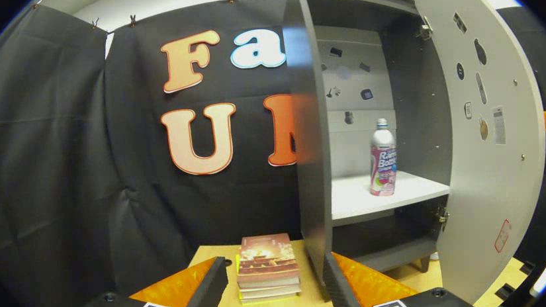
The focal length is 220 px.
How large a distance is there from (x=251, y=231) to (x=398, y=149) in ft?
2.40

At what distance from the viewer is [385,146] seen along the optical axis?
439mm

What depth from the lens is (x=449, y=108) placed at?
0.40 meters

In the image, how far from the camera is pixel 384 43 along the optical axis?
0.63 meters

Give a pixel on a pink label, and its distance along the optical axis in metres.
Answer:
(382, 158), 0.446 metres

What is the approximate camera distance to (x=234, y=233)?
89.9 cm

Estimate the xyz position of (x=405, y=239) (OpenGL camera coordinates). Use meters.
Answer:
(0.404, -0.291, -0.510)

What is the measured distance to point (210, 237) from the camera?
2.954ft

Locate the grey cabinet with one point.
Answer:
[306, 120]

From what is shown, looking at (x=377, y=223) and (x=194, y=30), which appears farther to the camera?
(x=194, y=30)

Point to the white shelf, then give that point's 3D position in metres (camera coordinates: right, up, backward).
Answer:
(359, 200), at (0.199, -0.120, -0.452)

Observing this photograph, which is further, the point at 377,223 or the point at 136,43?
the point at 136,43

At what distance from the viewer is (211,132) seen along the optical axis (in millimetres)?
846

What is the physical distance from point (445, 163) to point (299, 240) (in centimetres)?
67.6

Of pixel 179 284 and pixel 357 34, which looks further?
pixel 357 34

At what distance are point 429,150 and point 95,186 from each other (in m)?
1.19

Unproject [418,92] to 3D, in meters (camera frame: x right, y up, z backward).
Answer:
(0.445, 0.222, -0.521)

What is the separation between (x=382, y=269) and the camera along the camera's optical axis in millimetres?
407

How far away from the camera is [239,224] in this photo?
0.89 meters

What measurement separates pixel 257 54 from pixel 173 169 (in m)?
0.67
